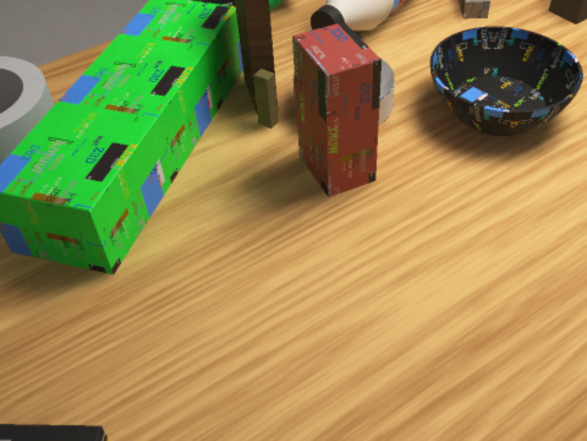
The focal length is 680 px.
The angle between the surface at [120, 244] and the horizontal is 90 deg.
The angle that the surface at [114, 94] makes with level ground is 0 deg.
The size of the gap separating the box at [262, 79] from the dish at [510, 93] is 0.127 m.
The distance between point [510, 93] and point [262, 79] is 0.218 m.
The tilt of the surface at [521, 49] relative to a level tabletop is 65 deg.
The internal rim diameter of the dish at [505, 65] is 0.118 m.
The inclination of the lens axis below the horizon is 46 deg.
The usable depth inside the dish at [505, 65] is 0.037 m.
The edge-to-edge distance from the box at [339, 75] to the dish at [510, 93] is 0.076 m.
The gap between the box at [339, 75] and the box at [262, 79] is 0.042 m.
